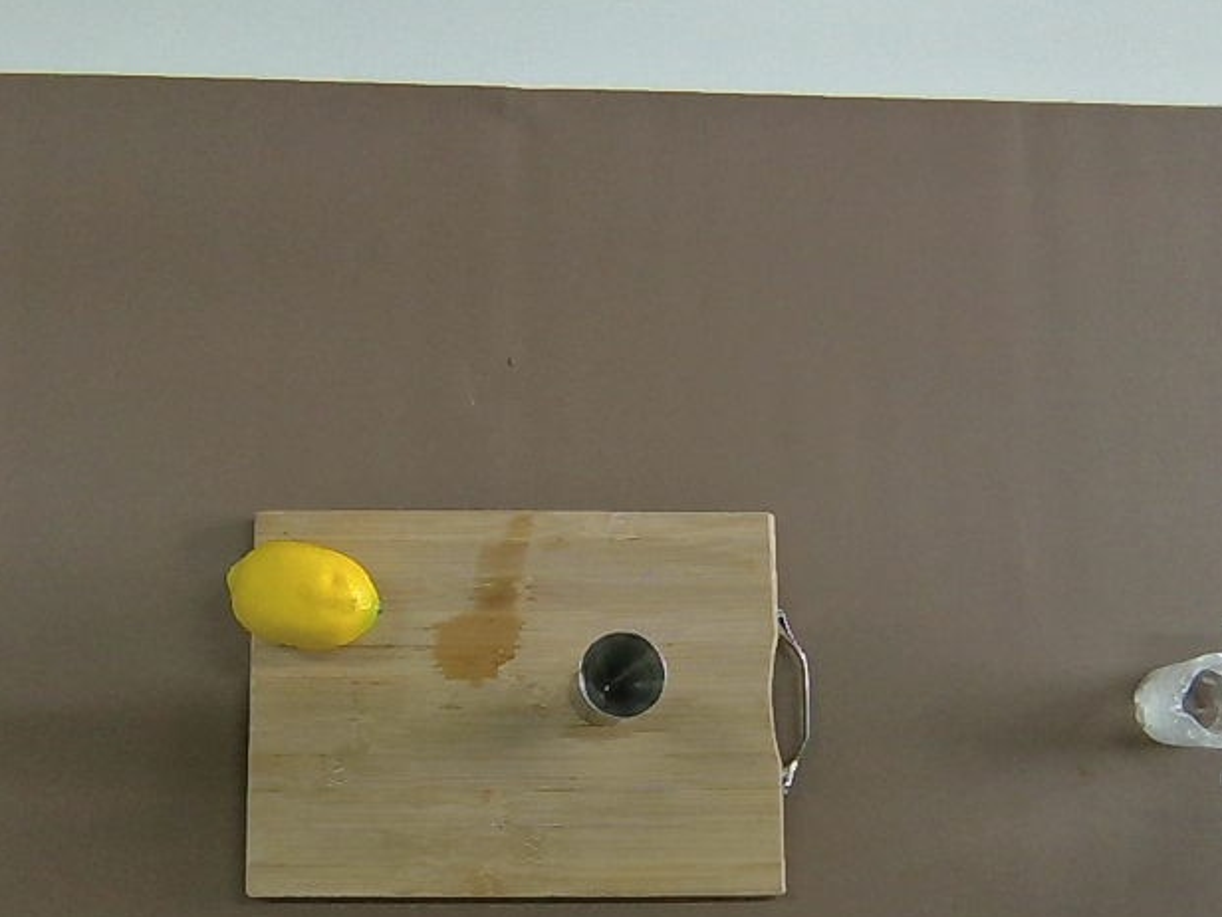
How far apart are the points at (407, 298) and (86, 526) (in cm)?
26.1
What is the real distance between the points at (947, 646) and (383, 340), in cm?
42.2
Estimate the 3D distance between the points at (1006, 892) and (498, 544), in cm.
38.9
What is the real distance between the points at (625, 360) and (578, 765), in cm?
27.1
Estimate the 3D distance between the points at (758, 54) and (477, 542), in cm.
39.8
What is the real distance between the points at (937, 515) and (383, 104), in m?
0.465
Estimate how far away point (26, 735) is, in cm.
86.2
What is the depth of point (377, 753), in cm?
85.0
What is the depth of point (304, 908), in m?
0.849
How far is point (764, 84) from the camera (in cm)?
93.6
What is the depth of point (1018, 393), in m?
0.903
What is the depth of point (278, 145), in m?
0.927
